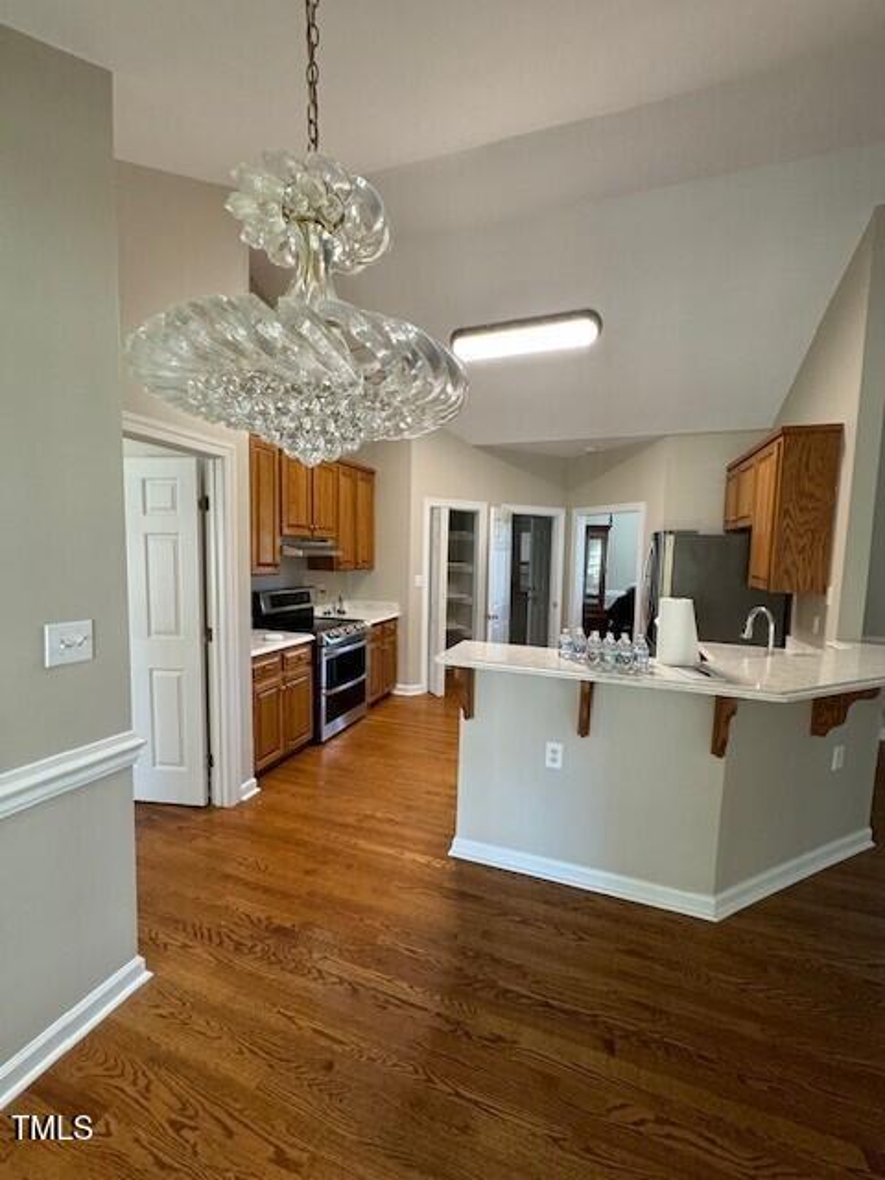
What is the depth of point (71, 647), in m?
1.602
